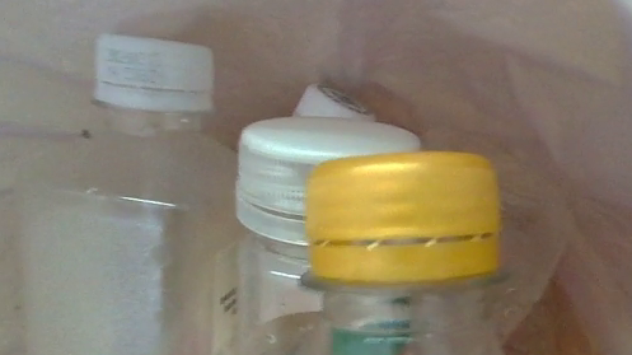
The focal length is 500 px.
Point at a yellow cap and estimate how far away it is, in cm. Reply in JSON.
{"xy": [412, 216], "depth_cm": 7.6}
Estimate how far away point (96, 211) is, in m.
0.124
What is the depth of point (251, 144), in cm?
11.3
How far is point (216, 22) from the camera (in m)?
0.141
